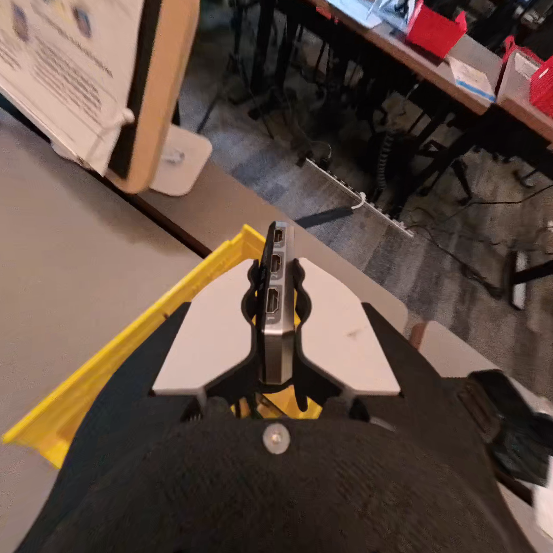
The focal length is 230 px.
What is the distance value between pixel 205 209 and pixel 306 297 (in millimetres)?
370

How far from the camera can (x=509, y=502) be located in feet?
1.12

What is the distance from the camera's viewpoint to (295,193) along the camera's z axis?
1454mm

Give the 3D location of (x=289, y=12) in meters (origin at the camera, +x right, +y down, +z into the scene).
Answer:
(0.064, -1.265, 1.112)

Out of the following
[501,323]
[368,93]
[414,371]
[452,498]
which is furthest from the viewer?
[368,93]

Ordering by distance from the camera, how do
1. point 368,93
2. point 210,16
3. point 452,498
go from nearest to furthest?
point 452,498 → point 368,93 → point 210,16

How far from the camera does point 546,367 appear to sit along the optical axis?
143.4 centimetres

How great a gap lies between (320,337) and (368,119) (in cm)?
230.5

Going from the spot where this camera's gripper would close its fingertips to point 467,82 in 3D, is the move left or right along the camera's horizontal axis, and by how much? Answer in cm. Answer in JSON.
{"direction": "right", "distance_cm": 81.3}

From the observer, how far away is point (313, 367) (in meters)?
0.07

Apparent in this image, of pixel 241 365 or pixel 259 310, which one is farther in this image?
pixel 259 310

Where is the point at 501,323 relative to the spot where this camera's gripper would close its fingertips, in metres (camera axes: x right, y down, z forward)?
(1.439, 0.311, 1.340)

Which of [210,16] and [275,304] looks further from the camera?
[210,16]

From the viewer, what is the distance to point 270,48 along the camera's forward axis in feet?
6.60

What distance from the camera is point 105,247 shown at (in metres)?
0.34

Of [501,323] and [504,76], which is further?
[501,323]

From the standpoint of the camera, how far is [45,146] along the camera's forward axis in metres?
0.38

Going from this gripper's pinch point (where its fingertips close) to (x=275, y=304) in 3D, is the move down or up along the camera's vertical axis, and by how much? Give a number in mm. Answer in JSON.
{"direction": "down", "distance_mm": 21}

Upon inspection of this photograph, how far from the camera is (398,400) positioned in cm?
6.1

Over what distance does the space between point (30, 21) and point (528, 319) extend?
2426 mm

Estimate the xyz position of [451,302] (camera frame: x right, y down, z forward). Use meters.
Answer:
(1.085, 0.162, 1.441)

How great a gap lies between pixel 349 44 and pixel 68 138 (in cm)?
135.6

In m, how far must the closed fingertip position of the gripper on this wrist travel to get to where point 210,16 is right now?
3.02

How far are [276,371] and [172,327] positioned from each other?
49mm

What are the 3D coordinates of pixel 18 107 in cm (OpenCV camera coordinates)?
(-30.9, -20.3, 27.8)

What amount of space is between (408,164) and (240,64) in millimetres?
1422

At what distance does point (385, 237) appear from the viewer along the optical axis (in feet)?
4.97
